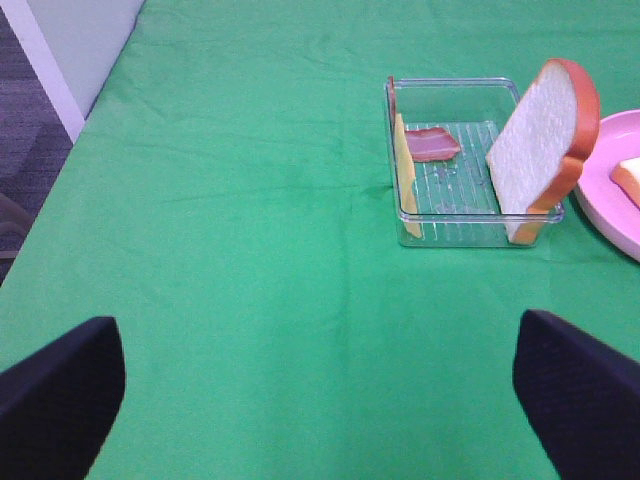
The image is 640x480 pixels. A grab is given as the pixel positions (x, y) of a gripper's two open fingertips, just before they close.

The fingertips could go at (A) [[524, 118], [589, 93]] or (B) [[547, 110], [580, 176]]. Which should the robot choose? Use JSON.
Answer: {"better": "A", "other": "finger_hits_object"}

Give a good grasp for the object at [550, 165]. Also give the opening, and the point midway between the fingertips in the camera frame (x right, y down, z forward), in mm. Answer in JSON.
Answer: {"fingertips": [[383, 190], [424, 183]], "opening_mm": 36, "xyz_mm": [74, -26, 425]}

